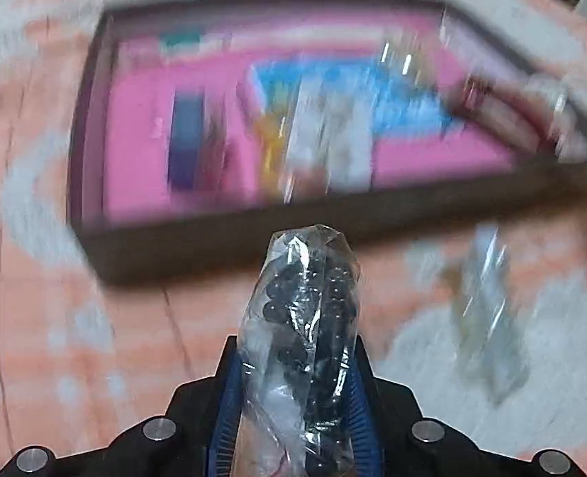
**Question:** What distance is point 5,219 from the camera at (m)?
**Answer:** 0.178 metres

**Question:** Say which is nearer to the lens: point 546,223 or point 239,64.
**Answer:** Point 546,223

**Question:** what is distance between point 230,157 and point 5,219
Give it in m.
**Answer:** 0.122 metres

